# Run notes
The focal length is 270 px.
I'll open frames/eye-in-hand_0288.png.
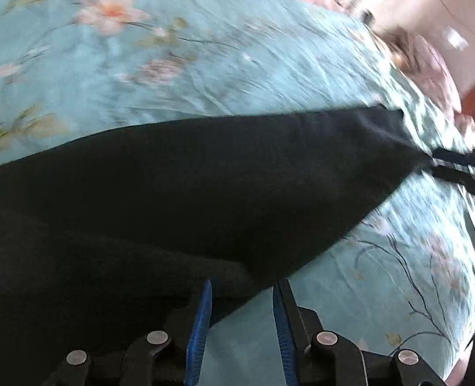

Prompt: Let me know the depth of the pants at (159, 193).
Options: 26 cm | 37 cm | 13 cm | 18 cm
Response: 18 cm

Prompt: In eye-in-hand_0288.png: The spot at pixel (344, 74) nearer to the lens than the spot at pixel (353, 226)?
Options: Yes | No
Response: No

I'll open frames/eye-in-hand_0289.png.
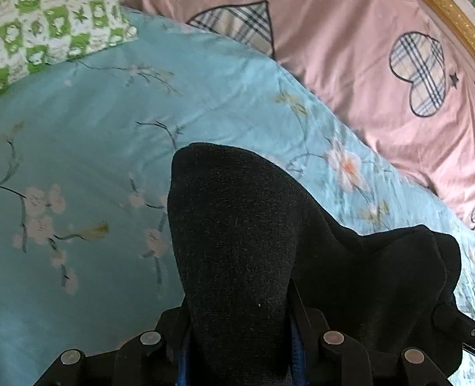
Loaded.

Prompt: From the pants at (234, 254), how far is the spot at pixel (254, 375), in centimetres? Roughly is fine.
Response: 4 cm.

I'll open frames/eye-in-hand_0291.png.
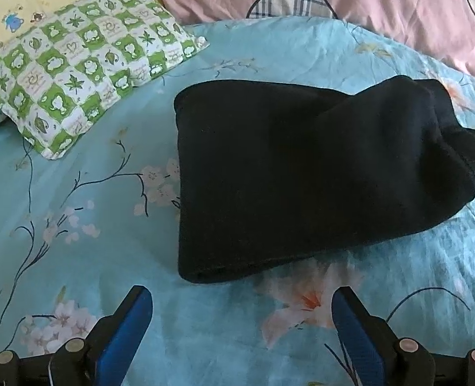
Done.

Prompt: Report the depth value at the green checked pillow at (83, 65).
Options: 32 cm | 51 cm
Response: 32 cm

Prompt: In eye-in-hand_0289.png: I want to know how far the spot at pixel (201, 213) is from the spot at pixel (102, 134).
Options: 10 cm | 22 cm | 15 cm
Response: 22 cm

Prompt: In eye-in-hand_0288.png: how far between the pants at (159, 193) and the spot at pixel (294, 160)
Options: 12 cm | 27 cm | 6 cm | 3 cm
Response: 12 cm

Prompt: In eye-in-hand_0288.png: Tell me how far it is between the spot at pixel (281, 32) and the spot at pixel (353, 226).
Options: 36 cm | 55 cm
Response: 36 cm

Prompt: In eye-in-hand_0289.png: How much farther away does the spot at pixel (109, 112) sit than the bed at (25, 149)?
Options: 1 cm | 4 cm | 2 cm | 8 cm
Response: 8 cm

